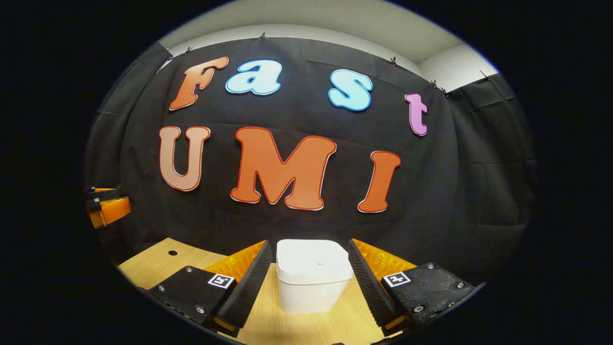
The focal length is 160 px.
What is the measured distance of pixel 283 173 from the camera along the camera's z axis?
1.644 feet

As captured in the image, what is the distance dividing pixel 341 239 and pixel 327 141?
0.45 m

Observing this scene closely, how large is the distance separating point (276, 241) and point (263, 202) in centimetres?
19.7

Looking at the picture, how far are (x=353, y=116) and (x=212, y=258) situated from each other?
3.037 ft

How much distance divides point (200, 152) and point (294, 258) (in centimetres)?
49.9

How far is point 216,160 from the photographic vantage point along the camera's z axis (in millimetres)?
464

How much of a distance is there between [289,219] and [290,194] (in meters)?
0.11

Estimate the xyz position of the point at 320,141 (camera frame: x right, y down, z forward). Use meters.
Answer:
(0.043, -0.133, 0.503)

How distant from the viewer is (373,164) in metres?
0.55

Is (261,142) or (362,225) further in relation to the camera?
(362,225)

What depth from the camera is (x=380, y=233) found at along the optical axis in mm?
606

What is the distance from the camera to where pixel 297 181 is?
51.2cm

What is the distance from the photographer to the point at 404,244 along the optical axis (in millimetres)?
644

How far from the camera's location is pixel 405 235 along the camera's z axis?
633 mm

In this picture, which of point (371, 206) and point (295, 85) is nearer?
point (295, 85)

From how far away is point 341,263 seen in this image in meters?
0.33

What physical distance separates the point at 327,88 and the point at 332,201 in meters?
0.48

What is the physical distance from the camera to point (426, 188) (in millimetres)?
617

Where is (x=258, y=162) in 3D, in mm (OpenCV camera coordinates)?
(-162, -53, 483)

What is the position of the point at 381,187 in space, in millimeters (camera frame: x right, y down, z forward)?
(302, 52, 567)
